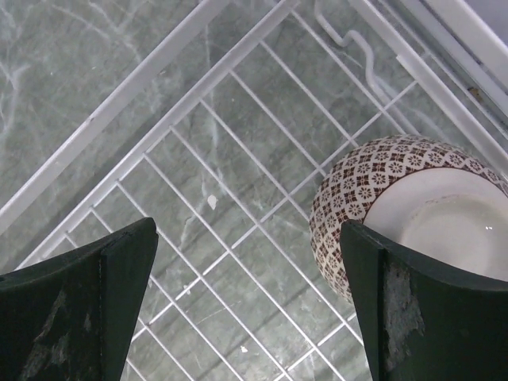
the round brown-patterned ceramic bowl @ (349, 199) from gripper fingertips: 5 cm.
